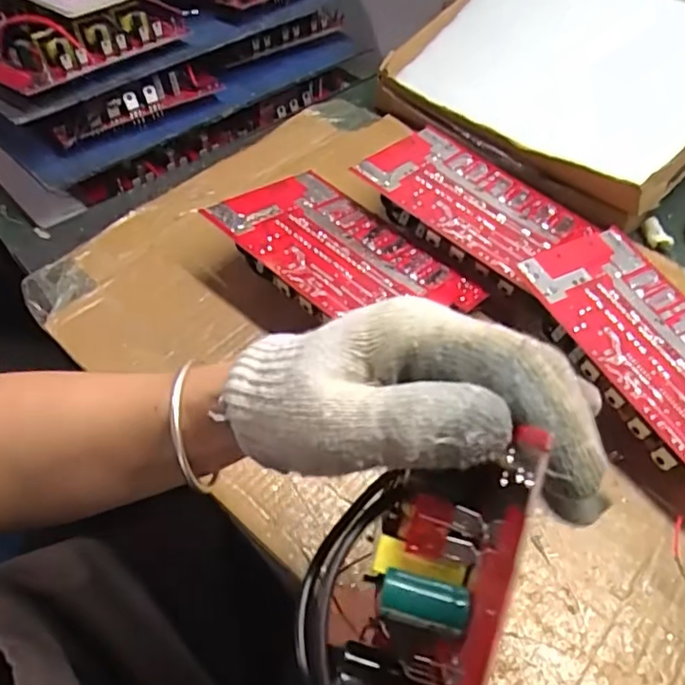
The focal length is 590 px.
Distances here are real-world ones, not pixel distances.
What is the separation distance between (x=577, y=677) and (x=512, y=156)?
0.421 metres

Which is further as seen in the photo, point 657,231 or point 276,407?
point 657,231

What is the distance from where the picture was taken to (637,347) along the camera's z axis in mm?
400

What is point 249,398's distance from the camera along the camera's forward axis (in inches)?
9.08

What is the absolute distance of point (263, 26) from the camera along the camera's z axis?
687 millimetres

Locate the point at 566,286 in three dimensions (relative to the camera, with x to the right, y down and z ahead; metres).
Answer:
(0.159, -0.040, 0.418)

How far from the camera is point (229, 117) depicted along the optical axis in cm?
70.8

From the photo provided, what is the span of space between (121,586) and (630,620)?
37.2 centimetres

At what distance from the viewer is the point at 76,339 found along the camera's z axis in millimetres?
455

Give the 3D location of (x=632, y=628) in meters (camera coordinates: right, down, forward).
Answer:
(0.167, 0.164, 0.339)

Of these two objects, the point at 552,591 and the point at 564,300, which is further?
the point at 564,300

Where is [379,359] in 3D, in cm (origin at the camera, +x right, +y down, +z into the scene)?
(1.3, 0.6, 20.2)

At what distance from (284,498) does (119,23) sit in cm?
51.9

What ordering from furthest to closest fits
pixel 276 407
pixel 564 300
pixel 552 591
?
1. pixel 564 300
2. pixel 552 591
3. pixel 276 407

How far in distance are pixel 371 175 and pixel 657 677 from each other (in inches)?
15.33

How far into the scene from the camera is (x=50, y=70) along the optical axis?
1.887ft

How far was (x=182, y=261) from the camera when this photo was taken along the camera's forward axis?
0.507m

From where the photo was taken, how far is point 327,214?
491mm

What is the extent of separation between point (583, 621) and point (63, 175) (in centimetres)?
65.3

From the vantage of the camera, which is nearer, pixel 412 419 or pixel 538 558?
pixel 412 419

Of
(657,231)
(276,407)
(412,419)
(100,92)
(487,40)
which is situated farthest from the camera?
(487,40)

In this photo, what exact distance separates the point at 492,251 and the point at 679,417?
0.176 metres

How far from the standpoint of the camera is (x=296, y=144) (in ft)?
1.987
